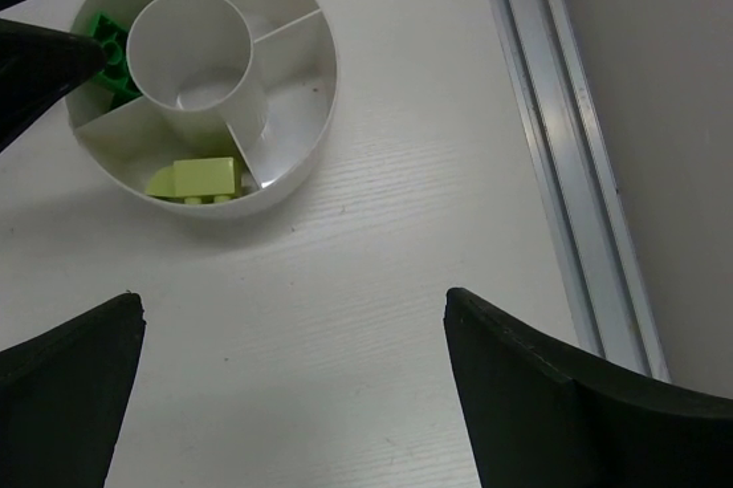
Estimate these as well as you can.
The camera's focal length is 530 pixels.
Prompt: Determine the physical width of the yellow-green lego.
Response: 2.3 cm

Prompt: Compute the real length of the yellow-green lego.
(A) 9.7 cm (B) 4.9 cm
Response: B

